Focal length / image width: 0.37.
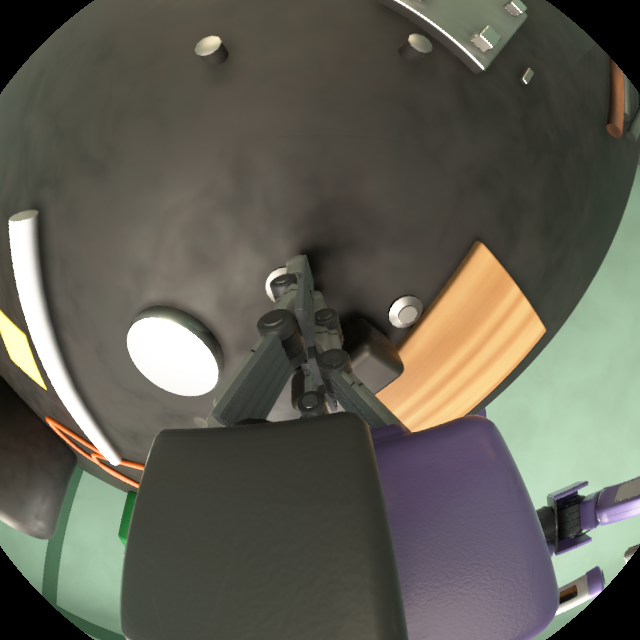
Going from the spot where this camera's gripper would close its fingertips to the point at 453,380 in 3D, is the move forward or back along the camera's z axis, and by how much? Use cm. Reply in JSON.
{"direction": "forward", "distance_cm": 7.6}

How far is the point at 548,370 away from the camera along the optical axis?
0.996 m

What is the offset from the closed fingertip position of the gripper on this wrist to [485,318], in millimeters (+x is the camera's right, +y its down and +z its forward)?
(159, 1, 30)

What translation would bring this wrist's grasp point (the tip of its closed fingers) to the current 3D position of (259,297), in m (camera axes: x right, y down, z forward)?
(-0.040, -0.014, 0.013)

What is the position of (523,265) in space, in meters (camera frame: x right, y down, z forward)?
(0.199, -0.053, 0.166)

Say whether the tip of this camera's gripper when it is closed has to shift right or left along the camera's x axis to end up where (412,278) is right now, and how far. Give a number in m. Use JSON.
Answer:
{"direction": "right", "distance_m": 0.074}

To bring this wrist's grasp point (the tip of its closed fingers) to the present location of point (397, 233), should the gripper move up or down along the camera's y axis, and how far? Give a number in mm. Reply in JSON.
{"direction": "up", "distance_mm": 56}

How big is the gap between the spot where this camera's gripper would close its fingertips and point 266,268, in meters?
0.046

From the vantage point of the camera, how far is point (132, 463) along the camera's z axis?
0.352m

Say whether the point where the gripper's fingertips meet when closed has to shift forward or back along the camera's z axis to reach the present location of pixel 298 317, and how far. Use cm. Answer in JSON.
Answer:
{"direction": "back", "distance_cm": 6.0}

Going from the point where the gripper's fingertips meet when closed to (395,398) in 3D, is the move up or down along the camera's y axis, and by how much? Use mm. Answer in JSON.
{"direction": "down", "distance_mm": 86}

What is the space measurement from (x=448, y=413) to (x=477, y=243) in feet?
0.755

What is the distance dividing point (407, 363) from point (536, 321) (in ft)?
0.588

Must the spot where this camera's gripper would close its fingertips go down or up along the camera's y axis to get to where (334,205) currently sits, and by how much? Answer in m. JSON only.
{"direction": "up", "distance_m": 0.069}

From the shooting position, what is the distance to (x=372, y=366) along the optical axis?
0.159 meters

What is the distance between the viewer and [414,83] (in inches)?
3.44

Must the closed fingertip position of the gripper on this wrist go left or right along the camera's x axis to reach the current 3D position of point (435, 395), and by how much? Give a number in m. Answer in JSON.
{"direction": "right", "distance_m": 0.138}

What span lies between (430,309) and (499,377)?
0.600 ft

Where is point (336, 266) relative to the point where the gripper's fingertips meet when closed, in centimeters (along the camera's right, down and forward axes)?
(1.5, -3.4, 0.5)

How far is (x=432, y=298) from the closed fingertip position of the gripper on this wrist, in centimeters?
10.1
